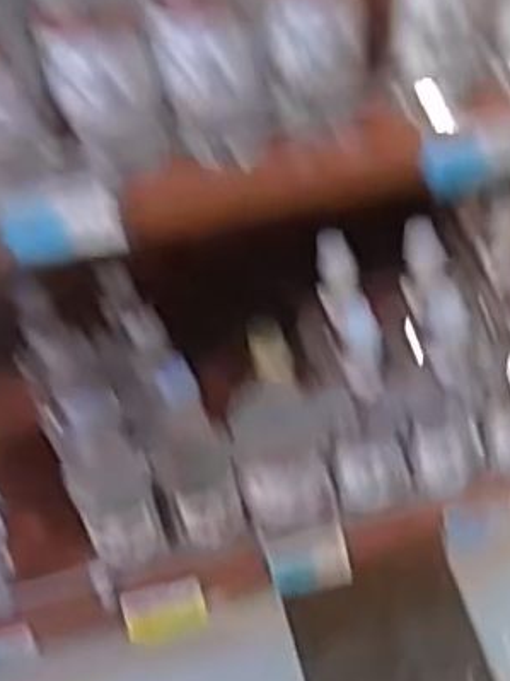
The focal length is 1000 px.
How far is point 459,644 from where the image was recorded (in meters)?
1.163

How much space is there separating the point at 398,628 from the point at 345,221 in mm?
512

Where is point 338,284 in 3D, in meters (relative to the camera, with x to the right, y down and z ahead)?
(0.081, -0.053, 0.963)

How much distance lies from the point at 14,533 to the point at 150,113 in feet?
1.807

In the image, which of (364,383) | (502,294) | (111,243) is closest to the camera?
(111,243)

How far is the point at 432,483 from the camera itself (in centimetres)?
103.3

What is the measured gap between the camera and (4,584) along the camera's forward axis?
1.030 m

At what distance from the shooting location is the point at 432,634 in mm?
1165

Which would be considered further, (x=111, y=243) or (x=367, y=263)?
(x=367, y=263)

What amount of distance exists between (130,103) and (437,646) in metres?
0.744

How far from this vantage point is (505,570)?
1215 millimetres

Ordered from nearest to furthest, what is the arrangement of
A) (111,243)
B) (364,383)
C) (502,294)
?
(111,243), (364,383), (502,294)

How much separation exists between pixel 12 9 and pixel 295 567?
1.982ft

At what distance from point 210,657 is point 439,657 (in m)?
0.270

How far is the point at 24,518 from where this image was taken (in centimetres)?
111.4

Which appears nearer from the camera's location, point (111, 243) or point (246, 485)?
point (111, 243)

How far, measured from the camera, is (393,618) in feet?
3.815

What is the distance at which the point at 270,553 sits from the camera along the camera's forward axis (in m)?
1.024

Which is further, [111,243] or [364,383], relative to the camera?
[364,383]

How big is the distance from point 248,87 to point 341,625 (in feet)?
2.186

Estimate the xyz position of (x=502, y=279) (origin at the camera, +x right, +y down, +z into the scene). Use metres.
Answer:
(0.250, -0.061, 1.009)

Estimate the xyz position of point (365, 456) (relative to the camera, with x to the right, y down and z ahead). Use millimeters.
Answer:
(112, 118, 1003)

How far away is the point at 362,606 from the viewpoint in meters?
1.157
